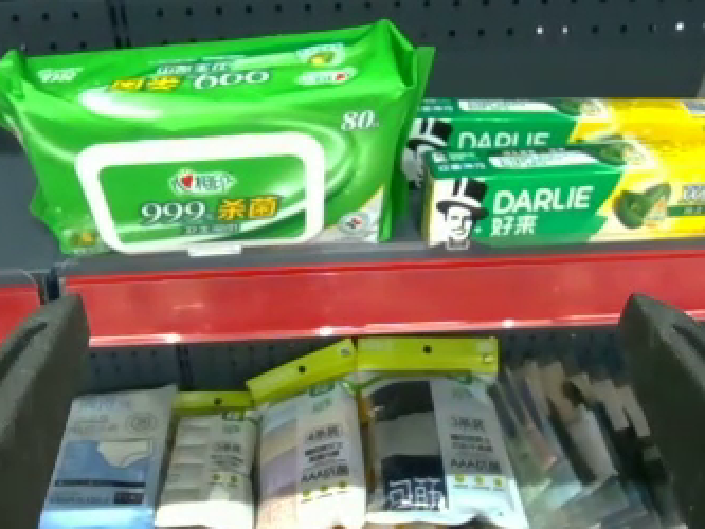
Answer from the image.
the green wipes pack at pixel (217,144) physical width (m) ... 0.102
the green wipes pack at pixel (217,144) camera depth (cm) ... 32.0
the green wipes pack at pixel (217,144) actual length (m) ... 0.180
